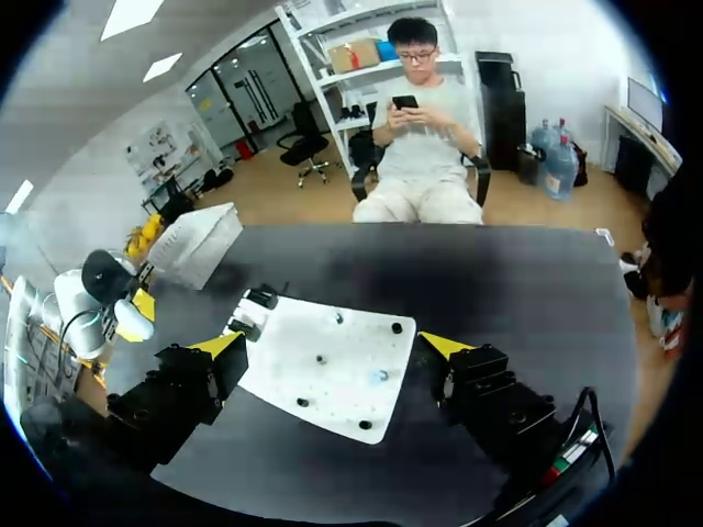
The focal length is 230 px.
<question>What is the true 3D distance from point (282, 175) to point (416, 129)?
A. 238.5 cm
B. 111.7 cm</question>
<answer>A.</answer>
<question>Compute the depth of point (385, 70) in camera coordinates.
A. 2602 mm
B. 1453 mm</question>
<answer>B.</answer>
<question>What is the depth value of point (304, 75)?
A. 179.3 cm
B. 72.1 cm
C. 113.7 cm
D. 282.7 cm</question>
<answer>D.</answer>
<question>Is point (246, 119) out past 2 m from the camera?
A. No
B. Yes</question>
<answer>B.</answer>
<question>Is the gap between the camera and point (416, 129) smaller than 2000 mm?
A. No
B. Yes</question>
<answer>B.</answer>
